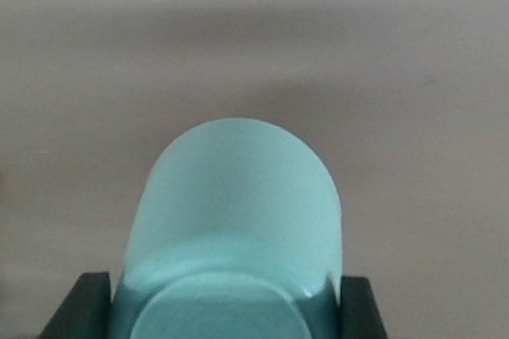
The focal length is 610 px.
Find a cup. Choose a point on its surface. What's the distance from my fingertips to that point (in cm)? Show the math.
Where the fingertips would meet: pixel (228, 306), depth ≈ 16.4 cm
Cup: pixel (224, 314), depth ≈ 14.1 cm
Forward = object depth - fingertip depth = 14.1 - 16.4 = -2.3 cm
Right of the fingertips ≈ 0.1 cm
Down from the fingertips ≈ -0.6 cm
Distance = sqrt(forward^2 + right^2 + down^2) = sqrt((-2.3)^2 + 0.1^2 + (-0.6)^2) = 2.4 cm
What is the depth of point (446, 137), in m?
0.419
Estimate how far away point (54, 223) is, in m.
0.428
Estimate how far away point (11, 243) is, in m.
0.431
